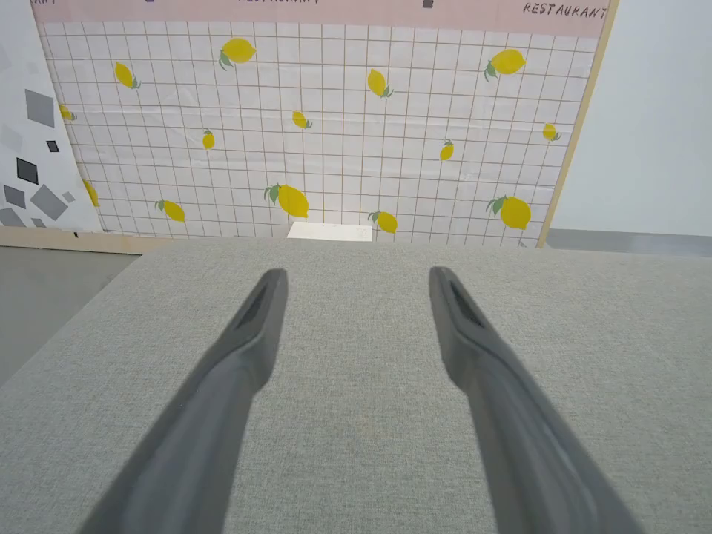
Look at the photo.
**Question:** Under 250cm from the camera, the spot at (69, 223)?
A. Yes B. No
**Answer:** A

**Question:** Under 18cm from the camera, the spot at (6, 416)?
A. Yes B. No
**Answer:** B

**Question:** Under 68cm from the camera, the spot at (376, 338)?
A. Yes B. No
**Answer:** A

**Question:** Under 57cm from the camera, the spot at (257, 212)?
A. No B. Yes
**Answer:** A

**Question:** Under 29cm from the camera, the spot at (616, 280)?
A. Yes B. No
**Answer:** B

